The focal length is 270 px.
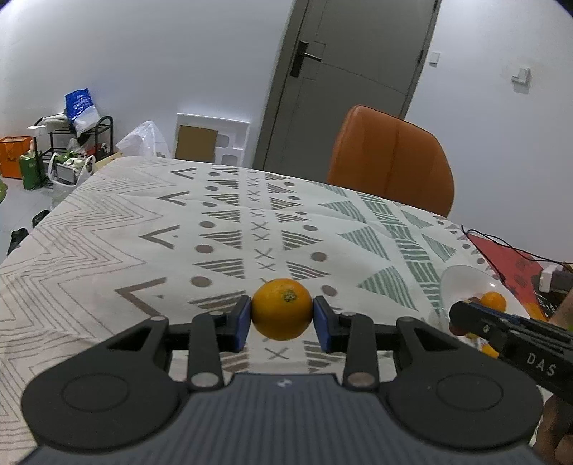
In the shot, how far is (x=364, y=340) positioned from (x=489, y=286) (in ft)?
1.143

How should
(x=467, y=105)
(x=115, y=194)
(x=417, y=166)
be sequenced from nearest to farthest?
1. (x=115, y=194)
2. (x=417, y=166)
3. (x=467, y=105)

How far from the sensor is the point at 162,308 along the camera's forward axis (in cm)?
19.4

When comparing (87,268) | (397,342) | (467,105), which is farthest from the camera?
(467,105)

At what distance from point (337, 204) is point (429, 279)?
0.192 metres

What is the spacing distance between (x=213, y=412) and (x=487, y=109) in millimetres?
1376

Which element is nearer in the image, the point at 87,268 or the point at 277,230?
the point at 87,268

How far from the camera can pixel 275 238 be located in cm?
30.3

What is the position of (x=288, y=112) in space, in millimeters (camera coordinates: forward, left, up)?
(1477, -29, 761)

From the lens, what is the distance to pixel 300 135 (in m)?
1.568

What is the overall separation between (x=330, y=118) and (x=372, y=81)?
0.373 meters

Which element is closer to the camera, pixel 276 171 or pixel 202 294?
pixel 202 294

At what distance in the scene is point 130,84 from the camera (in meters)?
1.242

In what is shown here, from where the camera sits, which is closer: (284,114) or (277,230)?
(277,230)

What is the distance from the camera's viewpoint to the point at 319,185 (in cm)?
47.5

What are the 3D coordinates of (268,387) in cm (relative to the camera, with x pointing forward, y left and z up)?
(5.6, 0.4, -3.6)

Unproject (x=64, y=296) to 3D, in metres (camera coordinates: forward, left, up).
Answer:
(0.166, 0.188, -0.050)

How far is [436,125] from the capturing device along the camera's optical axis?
1.212m

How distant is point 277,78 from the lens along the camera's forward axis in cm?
134.9

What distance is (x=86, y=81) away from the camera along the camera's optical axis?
1143 millimetres

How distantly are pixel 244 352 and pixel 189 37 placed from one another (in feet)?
5.402

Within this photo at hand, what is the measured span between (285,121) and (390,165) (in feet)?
3.150

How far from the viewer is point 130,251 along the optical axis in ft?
0.761
